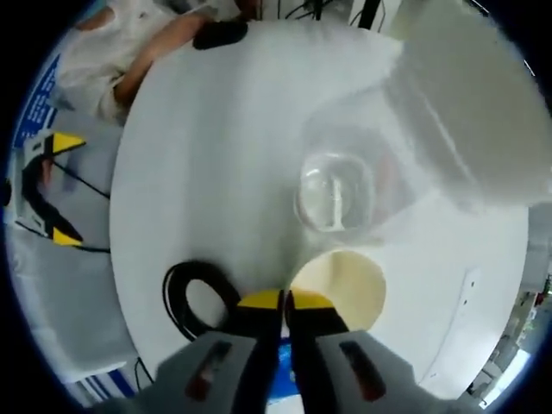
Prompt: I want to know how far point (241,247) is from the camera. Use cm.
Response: 17.4 cm

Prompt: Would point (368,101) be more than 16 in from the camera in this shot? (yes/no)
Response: No

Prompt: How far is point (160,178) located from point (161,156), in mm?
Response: 29 mm

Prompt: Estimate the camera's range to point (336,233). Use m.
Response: 0.172 m

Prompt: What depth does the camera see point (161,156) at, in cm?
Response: 18.2 cm

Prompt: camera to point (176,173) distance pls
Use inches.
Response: 7.1 in

